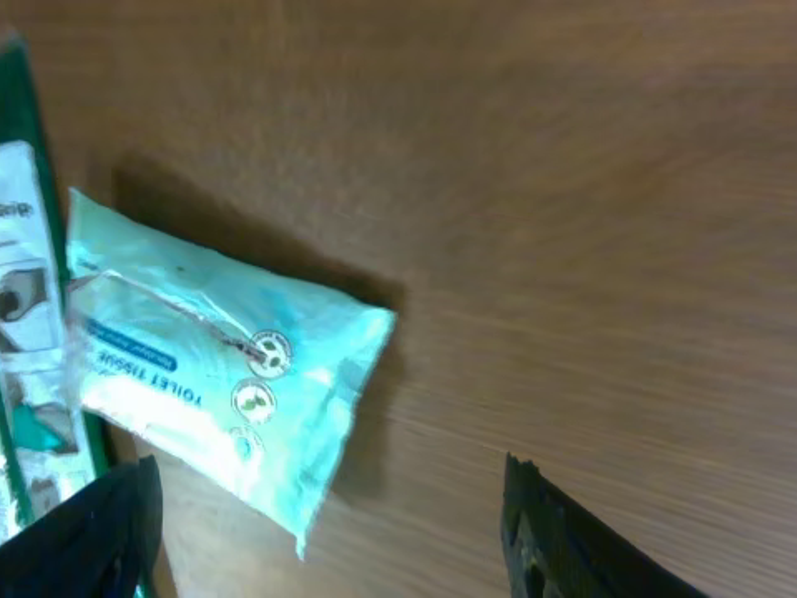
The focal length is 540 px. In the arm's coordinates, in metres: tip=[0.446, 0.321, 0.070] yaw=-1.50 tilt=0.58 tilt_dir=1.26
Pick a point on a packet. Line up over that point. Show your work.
Packet: pixel (226, 351)
Spot straight below the gripper: (446, 376)
Error right in the picture ≈ -0.059 m
Error up in the picture ≈ 0.004 m
Picture right, in the arm's axes = (cos(yaw), sin(yaw)) = (cos(-1.50), sin(-1.50)) = (0.071, -0.997)
Picture up, in the arm's axes = (-sin(yaw), cos(yaw)) = (0.997, 0.071)
Move = error right × picture right + error up × picture up = -0.059 × (0.071, -0.997) + 0.004 × (0.997, 0.071) = (0.000, 0.059) m
Goal = tip + move = (0.446, 0.321) + (0.000, 0.059) = (0.446, 0.380) m
Distance to move = √(0.000² + 0.059²) = 0.059 m
Lined up to begin with (within 0.02 m)? 0.059 ≥ 0.02, so no
